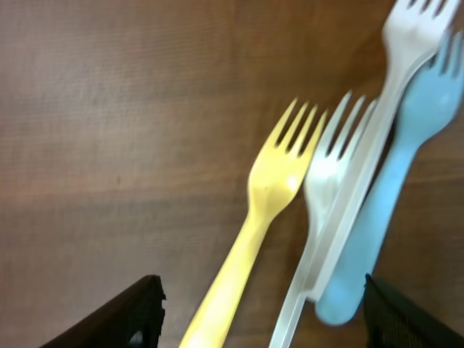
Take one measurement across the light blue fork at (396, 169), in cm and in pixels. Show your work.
True span ≈ 15.7 cm
Opposite edges: (321, 321), (462, 39)
Apparent span = √((462 - 321)² + (321 - 39)²) = 315 px
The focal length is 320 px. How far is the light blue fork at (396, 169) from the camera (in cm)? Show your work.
Depth = focal length · true span / apparent span = 320 · 15.7 / 315 = 15.9 cm
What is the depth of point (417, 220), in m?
0.166
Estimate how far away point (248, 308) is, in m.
0.175
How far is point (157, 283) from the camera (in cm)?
9.2
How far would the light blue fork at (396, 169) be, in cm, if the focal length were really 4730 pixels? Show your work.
Depth = focal length · true span / apparent span = 4730 · 15.7 / 315 = 235.7 cm
